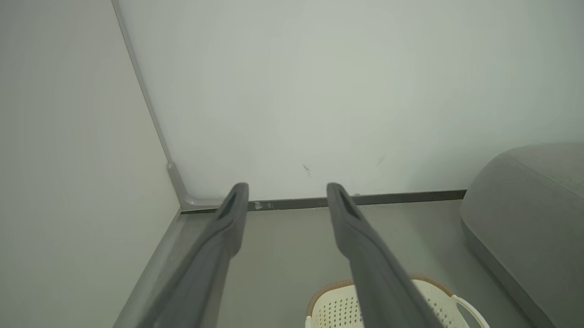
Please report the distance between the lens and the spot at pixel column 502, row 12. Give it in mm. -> 580 mm
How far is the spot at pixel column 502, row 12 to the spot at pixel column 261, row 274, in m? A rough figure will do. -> 1.05 m
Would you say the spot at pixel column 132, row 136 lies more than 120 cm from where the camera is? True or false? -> false
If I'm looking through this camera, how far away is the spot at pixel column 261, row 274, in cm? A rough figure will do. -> 69 cm
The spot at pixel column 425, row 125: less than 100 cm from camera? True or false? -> true
